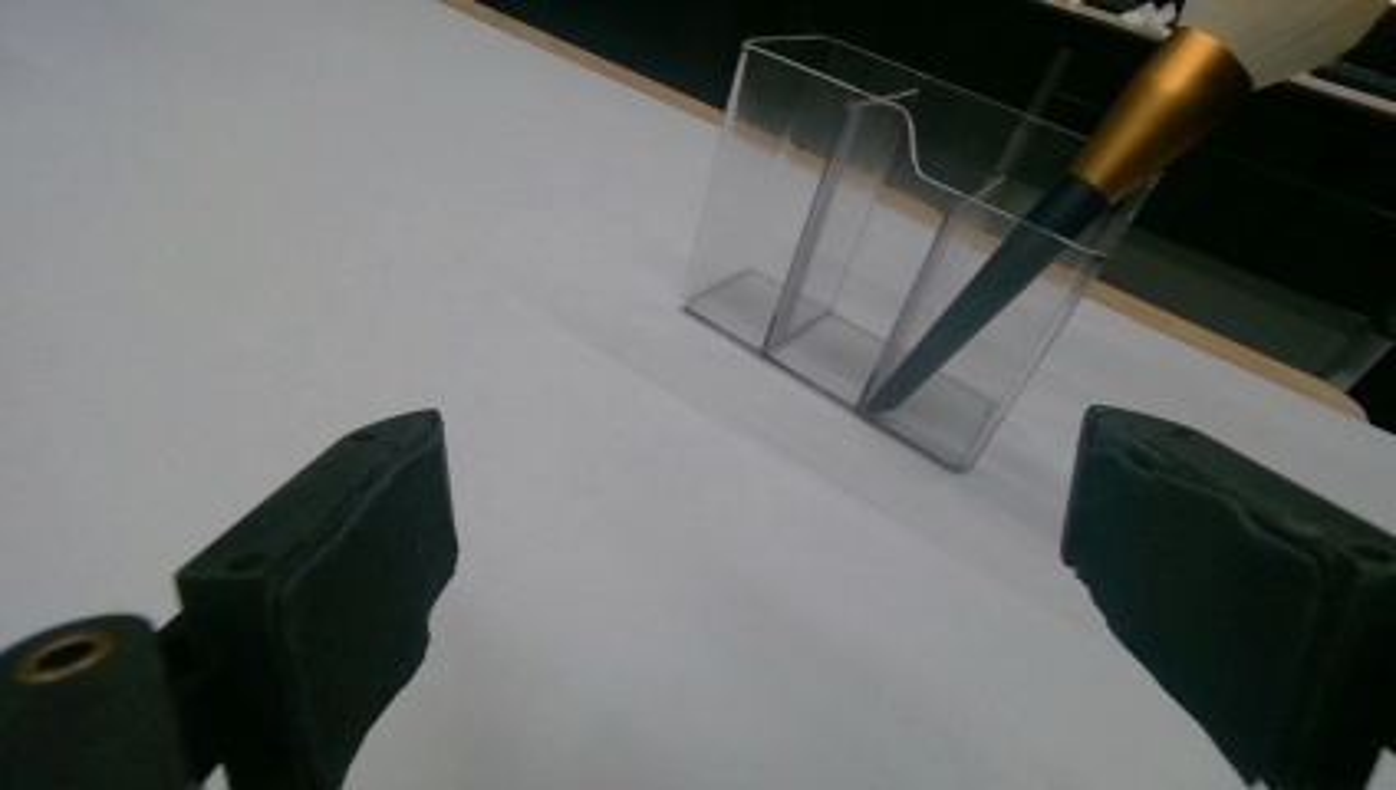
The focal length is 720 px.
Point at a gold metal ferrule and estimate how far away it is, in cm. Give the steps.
Position in the image: (1190, 83)
Opposite edges: (1126, 86), (1187, 146)
Size in the image = sqrt((1187 - 1126)^2 + (146 - 86)^2) = 86 px
Physical size: about 2.5 cm
Distance = focal length * physical size / size in the image = 720 * 2.5 / 86 = 20.9 cm
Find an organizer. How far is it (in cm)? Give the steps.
Position in the image: (884, 172)
Opposite edges: (726, 130), (1056, 328)
Size in the image = sqrt((1056 - 726)^2 + (328 - 130)^2) = 385 px
Physical size: about 12.2 cm
Distance = focal length * physical size / size in the image = 720 * 12.2 / 385 = 22.8 cm
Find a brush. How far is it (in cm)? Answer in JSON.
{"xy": [1242, 41], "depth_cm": 19.3}
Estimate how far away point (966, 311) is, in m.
0.217
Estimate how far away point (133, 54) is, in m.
0.354
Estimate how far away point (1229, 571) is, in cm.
6.8
